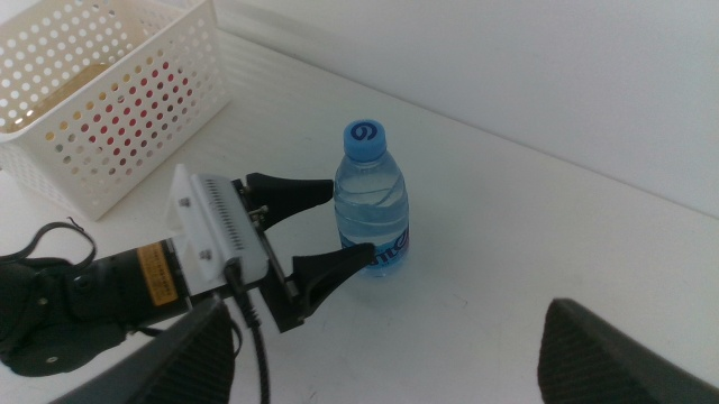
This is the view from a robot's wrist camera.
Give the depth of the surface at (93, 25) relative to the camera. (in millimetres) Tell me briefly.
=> The surface at (93, 25) sits 617 millimetres from the camera.
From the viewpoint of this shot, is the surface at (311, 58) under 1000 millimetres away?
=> yes
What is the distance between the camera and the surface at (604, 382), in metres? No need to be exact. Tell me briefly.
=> From where the picture was taken, the surface at (604, 382) is about 0.09 metres away.
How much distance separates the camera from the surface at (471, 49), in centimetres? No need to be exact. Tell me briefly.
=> The camera is separated from the surface at (471, 49) by 54 centimetres.
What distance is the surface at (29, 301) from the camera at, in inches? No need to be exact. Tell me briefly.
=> From the lens, the surface at (29, 301) is about 12 inches away.
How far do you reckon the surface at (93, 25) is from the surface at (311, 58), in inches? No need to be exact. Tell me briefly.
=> Measured in 3D, the distance from the surface at (93, 25) to the surface at (311, 58) is 11 inches.
